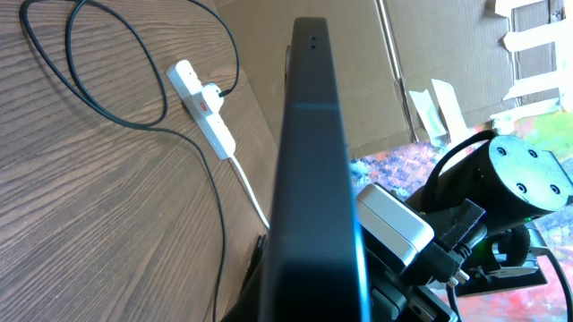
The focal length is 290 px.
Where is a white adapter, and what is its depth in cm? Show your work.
Pixel: (200, 97)
Edge pixels: (178, 62), (235, 147)
Size in the image = √((235 − 178)² + (147 − 62)²) = 102 px
Real size ≈ 20.2 cm
Depth = focal length × real size ÷ size in the image = 290 × 20.2 ÷ 102 = 57.4 cm
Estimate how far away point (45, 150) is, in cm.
28.8
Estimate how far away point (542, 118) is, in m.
0.865
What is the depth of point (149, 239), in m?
0.379
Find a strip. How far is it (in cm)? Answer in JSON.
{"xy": [542, 35], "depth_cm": 76.3}
